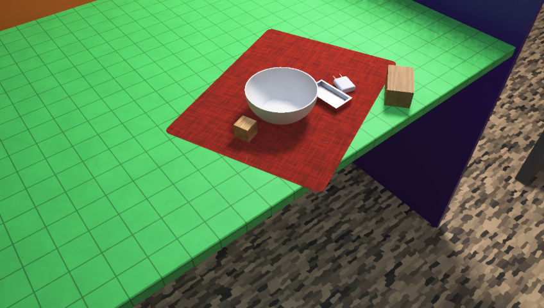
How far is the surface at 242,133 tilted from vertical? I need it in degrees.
0

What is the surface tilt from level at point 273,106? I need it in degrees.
0

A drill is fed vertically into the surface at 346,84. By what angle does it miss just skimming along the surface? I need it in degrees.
89

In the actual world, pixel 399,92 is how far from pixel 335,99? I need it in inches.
5.8

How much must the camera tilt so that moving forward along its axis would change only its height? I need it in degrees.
44

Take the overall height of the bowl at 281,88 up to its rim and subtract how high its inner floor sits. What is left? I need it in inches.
2.5

